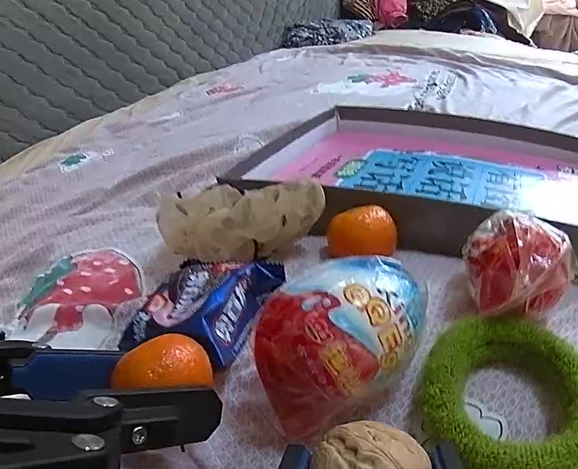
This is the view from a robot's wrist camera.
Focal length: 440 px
How far away does the spot at pixel (318, 234) sit from the point where this was shot (cm)? Return JSON.
Answer: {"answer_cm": 29.0}
I'd like to know the distance between the spot at pixel (117, 153) and the spot at pixel (547, 397). Use cm. Return JSON.
Answer: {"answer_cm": 53.1}
State how much farther from the camera the spot at pixel (117, 153) is than the spot at pixel (547, 397). Use cm. Return JSON.
Answer: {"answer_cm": 38.0}
What's the straight distance from the spot at pixel (224, 237) over to the spot at pixel (48, 438) (cm)? Return JSON.
Answer: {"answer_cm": 16.9}
Estimate the distance between the camera and the spot at pixel (224, 237). Use cm. Return JSON.
Answer: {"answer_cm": 23.5}
Tell me the distance from the viewpoint to the spot at pixel (358, 293). Use cm. Return JSON.
Answer: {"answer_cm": 14.6}
I want to know how far the spot at pixel (562, 403) is from the camera. Use cm. Return JSON.
Answer: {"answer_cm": 13.6}
